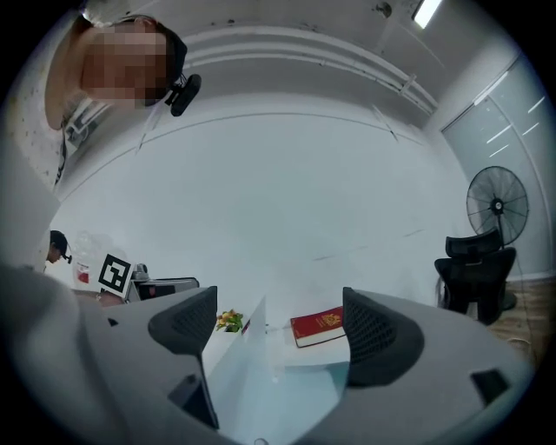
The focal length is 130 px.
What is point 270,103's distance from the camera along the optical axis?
876 millimetres

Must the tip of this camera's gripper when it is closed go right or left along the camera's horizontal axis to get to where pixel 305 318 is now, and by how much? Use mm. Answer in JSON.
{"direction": "right", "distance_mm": 135}

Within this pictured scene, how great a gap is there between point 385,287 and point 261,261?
75.3 centimetres

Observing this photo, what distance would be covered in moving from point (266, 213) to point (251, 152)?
408mm

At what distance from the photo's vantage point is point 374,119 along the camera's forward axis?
1017 mm

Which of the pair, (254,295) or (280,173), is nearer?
(254,295)

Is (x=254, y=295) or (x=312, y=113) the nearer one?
(x=254, y=295)

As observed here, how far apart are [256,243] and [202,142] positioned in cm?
76.4

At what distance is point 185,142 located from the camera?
2.364 ft

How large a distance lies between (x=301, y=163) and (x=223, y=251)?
2.178 feet

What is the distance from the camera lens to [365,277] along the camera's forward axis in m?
0.617

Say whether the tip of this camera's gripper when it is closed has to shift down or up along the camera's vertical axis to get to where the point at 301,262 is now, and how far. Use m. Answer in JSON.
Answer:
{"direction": "down", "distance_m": 0.133}

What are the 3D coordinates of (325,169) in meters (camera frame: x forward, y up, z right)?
(0.757, 0.337, 0.297)

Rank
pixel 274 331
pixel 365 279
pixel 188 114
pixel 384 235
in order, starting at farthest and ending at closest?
pixel 188 114 > pixel 384 235 > pixel 365 279 > pixel 274 331

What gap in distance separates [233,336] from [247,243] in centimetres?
42.3

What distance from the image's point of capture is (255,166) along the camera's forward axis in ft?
2.359

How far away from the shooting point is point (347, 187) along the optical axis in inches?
29.25

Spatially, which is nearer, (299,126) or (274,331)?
(274,331)

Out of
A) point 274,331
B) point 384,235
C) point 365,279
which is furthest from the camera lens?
point 384,235

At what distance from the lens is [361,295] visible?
73mm

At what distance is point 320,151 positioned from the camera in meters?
0.791

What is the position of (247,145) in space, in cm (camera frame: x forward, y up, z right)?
(75.0, 49.9, -19.5)

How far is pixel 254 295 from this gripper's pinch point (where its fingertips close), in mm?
542

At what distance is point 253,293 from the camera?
0.562 metres

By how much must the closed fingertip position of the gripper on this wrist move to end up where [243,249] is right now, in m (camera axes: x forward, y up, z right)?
(0.501, -0.067, -0.156)

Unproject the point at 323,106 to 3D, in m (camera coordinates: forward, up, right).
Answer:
(0.943, 1.098, 0.428)

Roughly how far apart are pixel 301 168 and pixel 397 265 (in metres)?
0.877
